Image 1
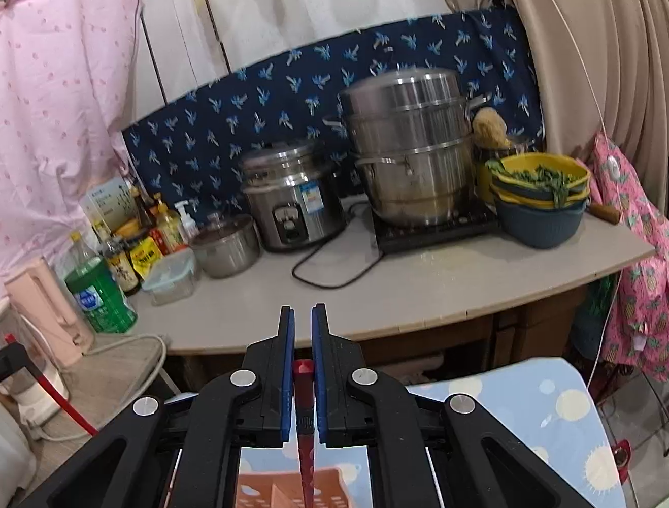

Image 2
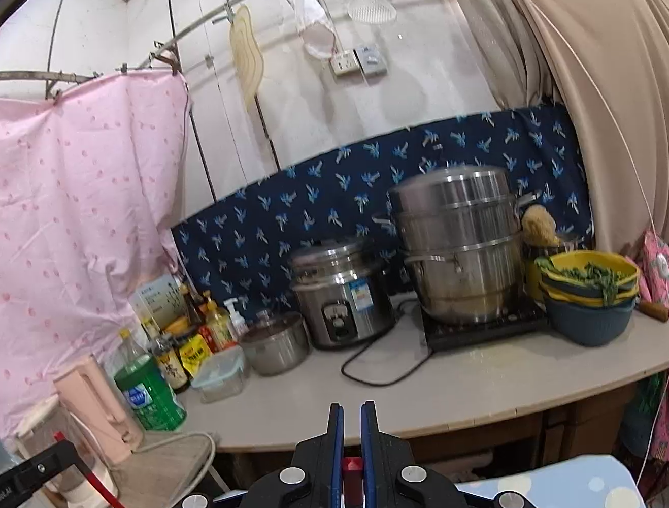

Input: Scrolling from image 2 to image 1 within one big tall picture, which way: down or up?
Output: down
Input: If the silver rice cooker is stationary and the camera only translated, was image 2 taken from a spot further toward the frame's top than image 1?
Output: yes
